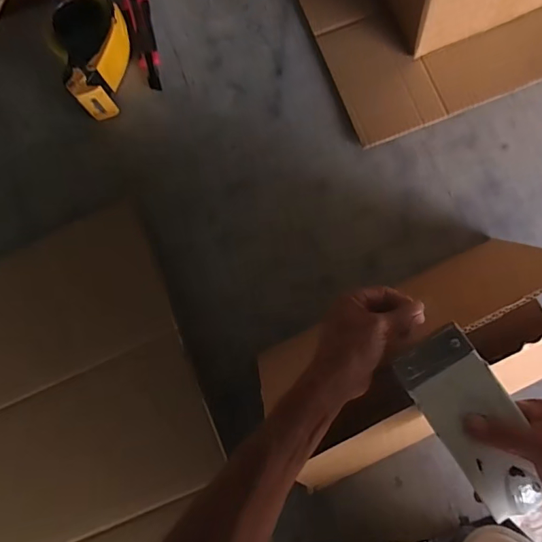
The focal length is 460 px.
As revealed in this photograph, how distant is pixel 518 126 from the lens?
0.626 metres

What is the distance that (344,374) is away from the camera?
38.5 cm

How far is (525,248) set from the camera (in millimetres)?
520

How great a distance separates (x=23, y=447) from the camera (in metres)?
0.736

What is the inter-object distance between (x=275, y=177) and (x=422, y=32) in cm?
27.6

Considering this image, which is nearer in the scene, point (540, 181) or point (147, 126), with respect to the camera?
point (540, 181)

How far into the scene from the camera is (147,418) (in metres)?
0.827

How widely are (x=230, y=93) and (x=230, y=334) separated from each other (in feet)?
1.170

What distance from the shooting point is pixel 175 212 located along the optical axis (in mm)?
674

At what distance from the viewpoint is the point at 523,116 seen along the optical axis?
0.625m

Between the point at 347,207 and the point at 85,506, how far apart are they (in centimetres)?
64.3

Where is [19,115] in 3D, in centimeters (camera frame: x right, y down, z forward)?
(-36.1, -22.5, 69.1)

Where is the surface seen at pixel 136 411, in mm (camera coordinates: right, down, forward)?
(-233, 249, 823)

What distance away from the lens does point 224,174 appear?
0.680m

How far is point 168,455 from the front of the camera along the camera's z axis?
0.822 m

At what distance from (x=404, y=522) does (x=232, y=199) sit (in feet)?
1.628

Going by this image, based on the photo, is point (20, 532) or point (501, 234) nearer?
point (501, 234)

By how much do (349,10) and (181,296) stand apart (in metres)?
0.488

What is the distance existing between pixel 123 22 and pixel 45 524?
77.6cm

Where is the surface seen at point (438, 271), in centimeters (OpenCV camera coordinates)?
(21.2, 0.0, 55.8)

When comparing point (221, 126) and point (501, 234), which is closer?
point (501, 234)
